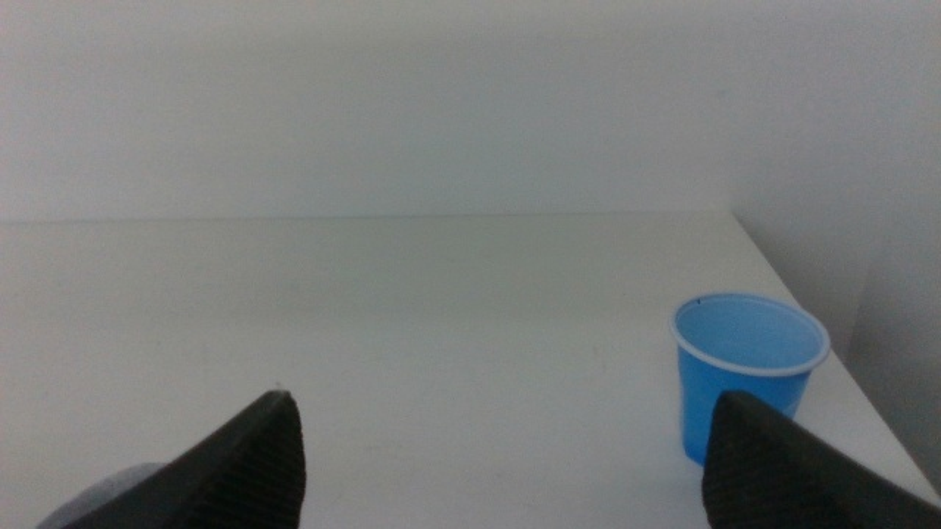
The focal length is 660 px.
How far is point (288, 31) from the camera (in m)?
0.572
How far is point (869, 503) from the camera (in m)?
0.079
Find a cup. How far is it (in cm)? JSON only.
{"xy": [753, 343], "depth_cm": 34.5}
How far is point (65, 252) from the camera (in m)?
0.621
